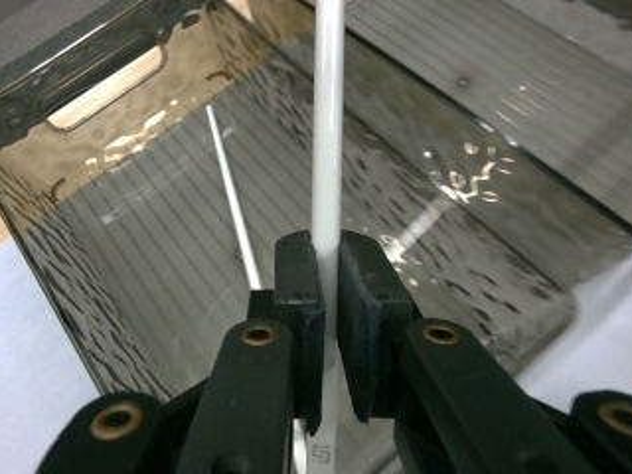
From the lens, the bin near (18, 188) is about 23.2 cm away.
Looking through the camera, the spot at (62, 78) is about 23.2 cm away.
The spot at (170, 160) appears at a camera distance of 27.8 cm.
The actual distance between the bin near (18, 188) and the spot at (89, 52) is close to 8.8 cm.
The spot at (40, 107) has a depth from the camera of 23.4 cm.
